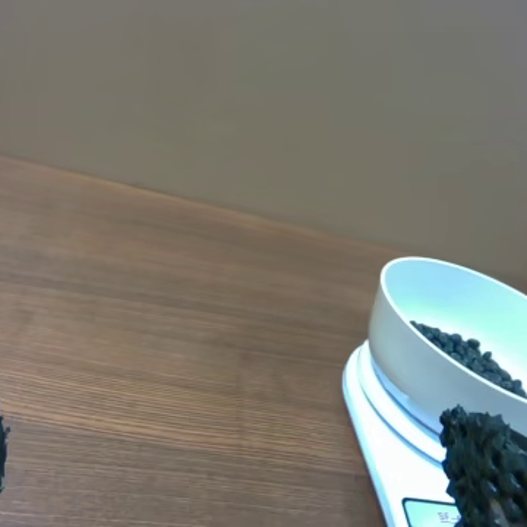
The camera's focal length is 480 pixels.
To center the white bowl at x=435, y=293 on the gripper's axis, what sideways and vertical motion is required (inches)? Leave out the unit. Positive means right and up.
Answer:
[+7, -5]
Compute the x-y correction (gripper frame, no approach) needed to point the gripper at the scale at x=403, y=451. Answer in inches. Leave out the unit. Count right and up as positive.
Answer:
[+4, -7]
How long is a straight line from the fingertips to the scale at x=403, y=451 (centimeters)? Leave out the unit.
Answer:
25
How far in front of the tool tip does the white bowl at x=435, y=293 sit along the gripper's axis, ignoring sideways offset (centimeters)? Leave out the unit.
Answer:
28
